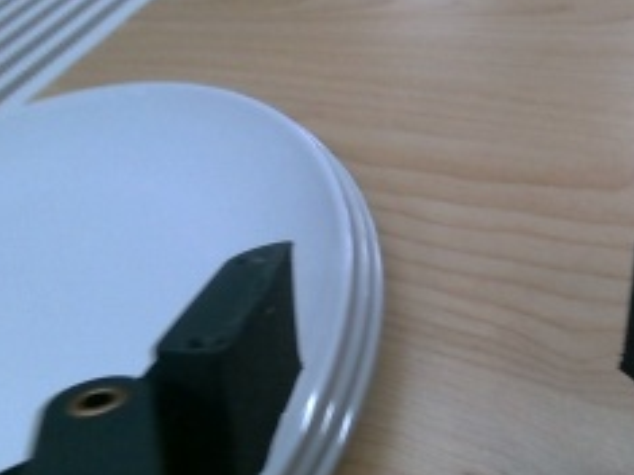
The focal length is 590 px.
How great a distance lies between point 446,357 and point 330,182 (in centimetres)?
5.9

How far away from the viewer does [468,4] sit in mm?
264

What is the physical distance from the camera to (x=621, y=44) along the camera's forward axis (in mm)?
215

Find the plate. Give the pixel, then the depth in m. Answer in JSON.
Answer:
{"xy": [47, 260], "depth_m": 0.207}

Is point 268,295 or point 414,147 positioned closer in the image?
point 268,295

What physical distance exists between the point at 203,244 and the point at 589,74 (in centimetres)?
15.3

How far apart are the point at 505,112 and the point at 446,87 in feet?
0.097

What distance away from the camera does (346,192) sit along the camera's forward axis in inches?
6.67

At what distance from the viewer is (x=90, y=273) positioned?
200 mm

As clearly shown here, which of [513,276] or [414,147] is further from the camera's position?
[414,147]

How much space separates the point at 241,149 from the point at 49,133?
80 mm

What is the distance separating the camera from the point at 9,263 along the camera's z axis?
210 millimetres

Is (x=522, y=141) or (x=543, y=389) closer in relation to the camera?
(x=543, y=389)

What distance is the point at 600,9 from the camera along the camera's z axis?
0.234 m

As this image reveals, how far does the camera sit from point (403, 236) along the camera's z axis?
18.4cm

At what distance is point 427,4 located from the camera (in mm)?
274

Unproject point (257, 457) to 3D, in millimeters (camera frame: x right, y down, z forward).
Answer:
(-8, 30, 81)

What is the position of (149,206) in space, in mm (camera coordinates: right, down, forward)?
(-55, -10, 208)
